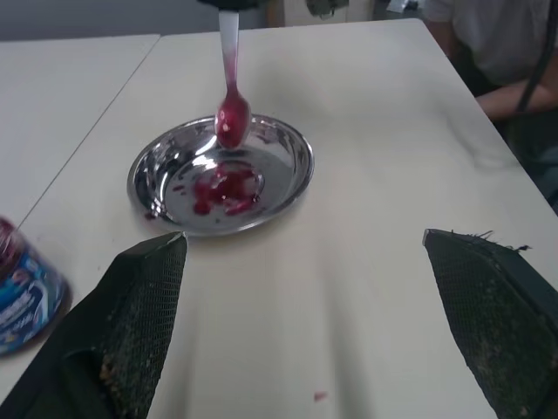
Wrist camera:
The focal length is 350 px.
From where the picture was taken, the point at (351, 281) is about 21.1 centimetres away.
Measured in 3D, the distance from the point at (95, 233) to the point at (486, 120) is 35.9 centimetres.
The distance from the camera to the point at (486, 120) is 33.0 centimetres.
The distance from the camera to the point at (494, 258) comes out to 7.1 centimetres.
The distance from the camera to the point at (95, 233) comes out to 25.2 centimetres.
In camera coordinates, the point at (486, 154) has a depth of 29.3 centimetres.
